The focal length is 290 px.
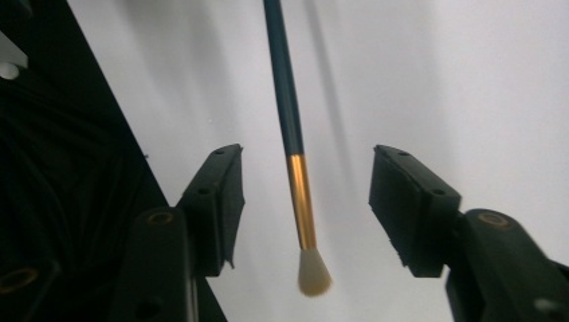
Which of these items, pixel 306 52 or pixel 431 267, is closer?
pixel 431 267

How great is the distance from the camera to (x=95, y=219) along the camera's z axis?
30.7 centimetres

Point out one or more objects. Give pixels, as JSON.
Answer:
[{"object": "pale tuft", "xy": [314, 274]}, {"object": "ferrule", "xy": [302, 195]}]

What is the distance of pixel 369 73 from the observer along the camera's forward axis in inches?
8.03

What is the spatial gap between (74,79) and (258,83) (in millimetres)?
209

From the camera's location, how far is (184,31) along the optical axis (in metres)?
0.193

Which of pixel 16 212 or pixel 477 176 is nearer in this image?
pixel 477 176

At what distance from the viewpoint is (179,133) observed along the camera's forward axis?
212 mm

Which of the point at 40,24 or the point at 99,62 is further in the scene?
the point at 40,24

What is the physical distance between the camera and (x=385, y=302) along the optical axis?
0.259 metres

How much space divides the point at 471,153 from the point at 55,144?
1.244 ft

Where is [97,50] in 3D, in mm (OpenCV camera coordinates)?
(-126, -75, 195)

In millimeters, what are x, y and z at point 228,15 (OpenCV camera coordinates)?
(-36, -96, 191)

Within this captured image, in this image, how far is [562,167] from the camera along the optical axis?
0.228 meters

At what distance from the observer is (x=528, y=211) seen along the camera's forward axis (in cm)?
23.7

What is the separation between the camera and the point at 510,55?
0.205 meters

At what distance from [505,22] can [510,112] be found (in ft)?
0.208

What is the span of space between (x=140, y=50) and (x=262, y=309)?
0.749 ft
